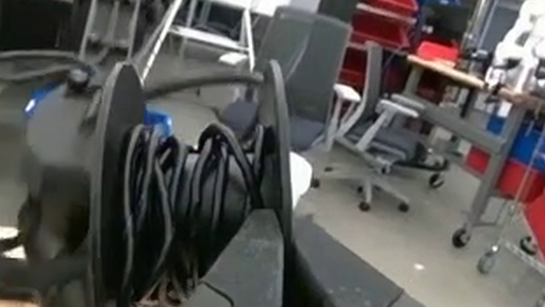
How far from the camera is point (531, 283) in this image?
3.30 metres

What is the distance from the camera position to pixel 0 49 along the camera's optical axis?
127.33 inches

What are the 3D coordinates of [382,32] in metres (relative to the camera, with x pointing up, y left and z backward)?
(0.975, -0.876, -4.612)

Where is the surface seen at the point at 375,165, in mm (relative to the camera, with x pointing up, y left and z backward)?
(-79, -681, -3857)

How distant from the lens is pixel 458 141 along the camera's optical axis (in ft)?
13.56

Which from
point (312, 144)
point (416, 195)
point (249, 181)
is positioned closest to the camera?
point (249, 181)

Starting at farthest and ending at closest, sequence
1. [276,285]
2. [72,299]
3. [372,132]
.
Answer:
1. [372,132]
2. [72,299]
3. [276,285]

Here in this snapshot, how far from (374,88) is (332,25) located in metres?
0.80

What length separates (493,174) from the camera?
3434 millimetres

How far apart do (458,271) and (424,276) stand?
0.995ft

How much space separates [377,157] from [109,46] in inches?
133.48

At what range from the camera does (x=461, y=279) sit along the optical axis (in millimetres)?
3083

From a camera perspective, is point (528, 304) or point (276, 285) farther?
point (528, 304)

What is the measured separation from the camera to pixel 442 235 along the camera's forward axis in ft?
11.80

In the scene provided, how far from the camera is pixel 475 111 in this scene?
4.02 meters

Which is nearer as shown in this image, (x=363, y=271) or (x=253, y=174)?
(x=363, y=271)

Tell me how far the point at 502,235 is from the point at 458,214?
0.73 meters

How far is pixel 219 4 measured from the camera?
4.97 m

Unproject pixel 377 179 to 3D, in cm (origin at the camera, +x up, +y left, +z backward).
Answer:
(-17.2, -68.8, -383.2)

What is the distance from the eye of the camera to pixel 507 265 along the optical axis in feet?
11.23

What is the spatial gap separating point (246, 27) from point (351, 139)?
1684 millimetres

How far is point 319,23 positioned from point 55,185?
2.93 m

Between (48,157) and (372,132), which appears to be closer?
(48,157)
